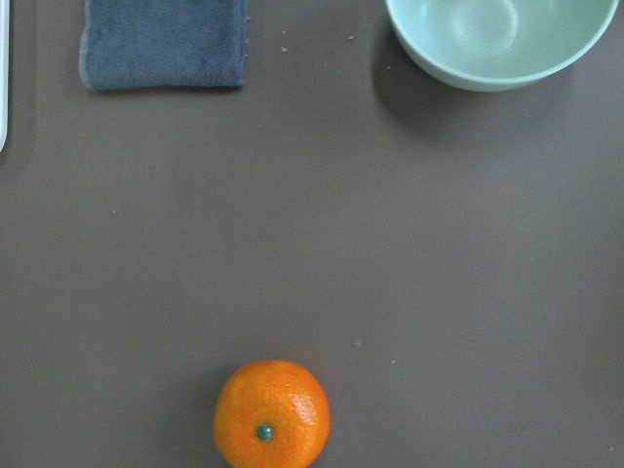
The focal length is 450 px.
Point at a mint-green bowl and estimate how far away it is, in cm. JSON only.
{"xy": [497, 44], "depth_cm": 30.3}
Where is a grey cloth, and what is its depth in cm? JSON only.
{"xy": [161, 44], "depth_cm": 33.3}
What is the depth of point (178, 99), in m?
0.338
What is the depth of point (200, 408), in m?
0.320
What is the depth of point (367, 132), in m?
0.320
